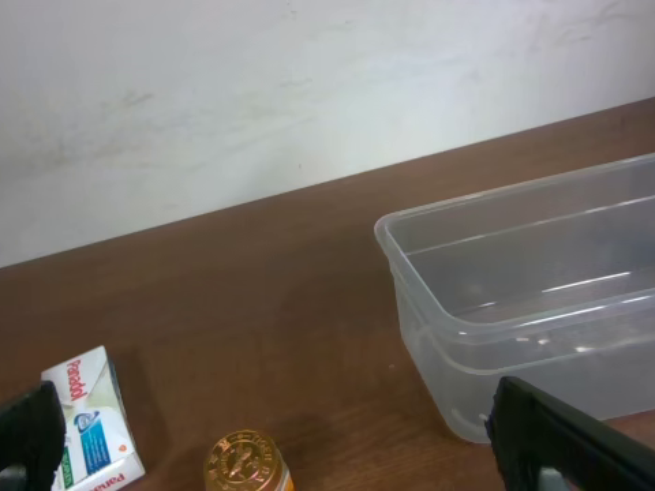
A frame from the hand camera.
**Question:** Hit the white Panadol box at column 103, row 465 sideways toward the farthest side edge of the frame. Which way is that, right or left?
**Answer:** right

**Question:** If only the right half of the picture were blacked out, would the white Panadol box at column 103, row 465 be mostly blacked out too?
**Answer:** no

